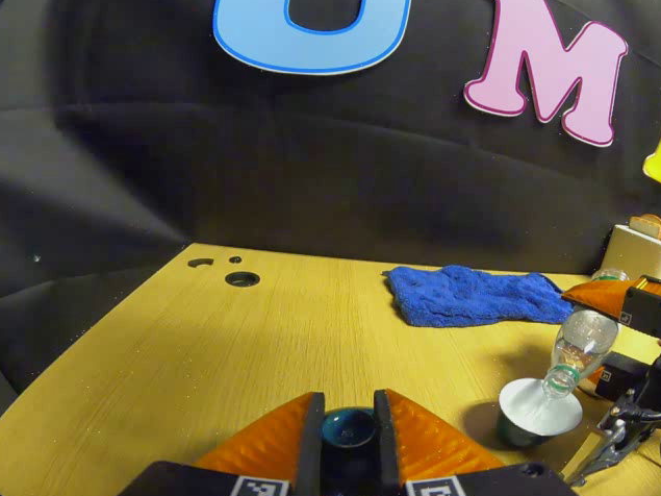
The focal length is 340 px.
What's the camera depth reading for the blue cloth at (475, 295) in cm? Digits only.
=> 48.1
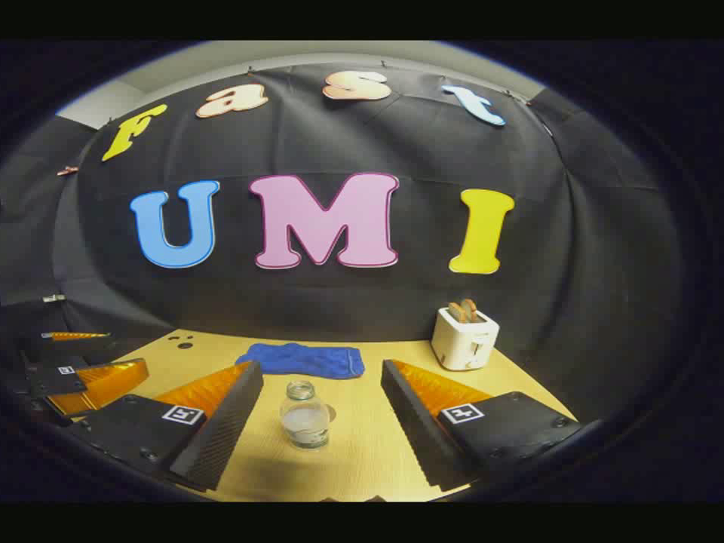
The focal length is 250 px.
What's the camera depth reading for the spot at pixel (517, 286) in cm? Digits only.
=> 77.3
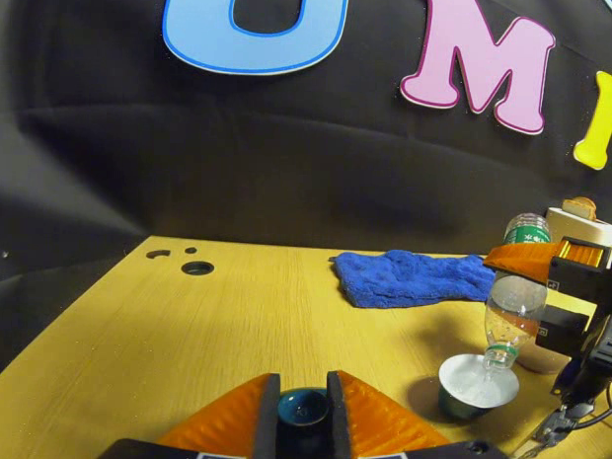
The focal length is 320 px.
What's the camera depth reading for the spot at pixel (213, 204) in cm? Digits only.
=> 56.5
